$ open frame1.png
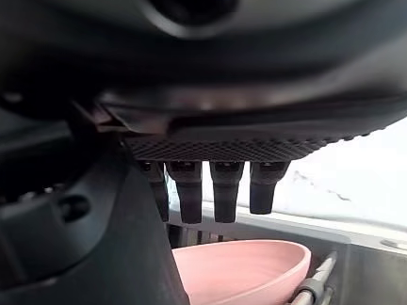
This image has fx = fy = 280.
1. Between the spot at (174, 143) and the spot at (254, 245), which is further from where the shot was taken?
the spot at (254, 245)
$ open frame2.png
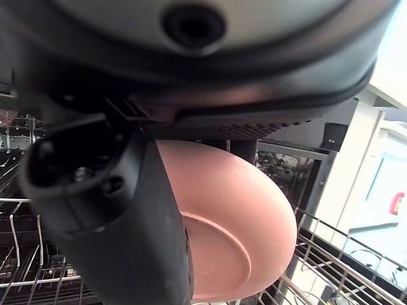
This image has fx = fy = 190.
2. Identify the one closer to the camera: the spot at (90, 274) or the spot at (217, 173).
the spot at (90, 274)
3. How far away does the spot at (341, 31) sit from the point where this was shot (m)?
~0.041 m
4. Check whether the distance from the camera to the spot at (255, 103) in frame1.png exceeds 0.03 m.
yes
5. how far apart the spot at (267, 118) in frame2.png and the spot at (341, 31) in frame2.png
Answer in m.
~0.027 m
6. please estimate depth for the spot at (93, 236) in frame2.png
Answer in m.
~0.056 m
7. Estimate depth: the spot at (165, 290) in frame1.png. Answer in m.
~0.068 m
